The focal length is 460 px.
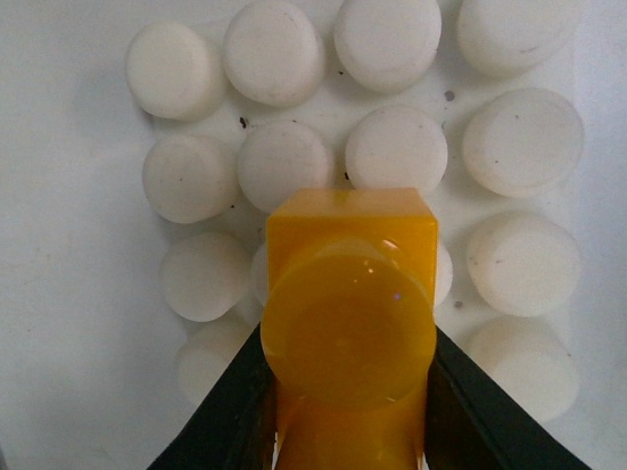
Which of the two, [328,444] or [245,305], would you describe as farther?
[245,305]

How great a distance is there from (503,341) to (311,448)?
73mm

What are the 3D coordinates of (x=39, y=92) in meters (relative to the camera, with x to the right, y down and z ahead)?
(-0.102, -0.053, 0.167)

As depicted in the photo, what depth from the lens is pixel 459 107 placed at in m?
0.13

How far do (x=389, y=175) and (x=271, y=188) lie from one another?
0.03 m

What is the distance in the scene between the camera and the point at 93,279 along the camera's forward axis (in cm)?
17.6

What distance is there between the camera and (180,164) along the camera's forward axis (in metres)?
0.13

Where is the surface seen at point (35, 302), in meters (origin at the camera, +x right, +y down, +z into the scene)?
(-0.117, 0.028, 0.185)

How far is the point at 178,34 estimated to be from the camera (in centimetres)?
12.5

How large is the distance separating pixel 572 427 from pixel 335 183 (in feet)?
0.36

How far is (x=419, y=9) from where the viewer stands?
0.11 meters

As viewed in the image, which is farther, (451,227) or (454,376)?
(451,227)

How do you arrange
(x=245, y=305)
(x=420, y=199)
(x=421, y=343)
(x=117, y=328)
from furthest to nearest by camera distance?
(x=117, y=328) → (x=245, y=305) → (x=420, y=199) → (x=421, y=343)

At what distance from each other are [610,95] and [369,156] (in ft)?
0.23

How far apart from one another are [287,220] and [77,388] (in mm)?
160

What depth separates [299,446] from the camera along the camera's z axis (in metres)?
0.08

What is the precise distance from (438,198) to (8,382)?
0.20 m

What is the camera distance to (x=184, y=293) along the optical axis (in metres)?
0.14

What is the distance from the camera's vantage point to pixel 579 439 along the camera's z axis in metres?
0.15

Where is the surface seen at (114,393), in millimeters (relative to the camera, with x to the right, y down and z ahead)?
(-84, 66, 185)

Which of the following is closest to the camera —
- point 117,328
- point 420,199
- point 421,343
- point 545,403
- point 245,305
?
point 421,343

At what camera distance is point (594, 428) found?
14.5 centimetres

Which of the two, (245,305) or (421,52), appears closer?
(421,52)
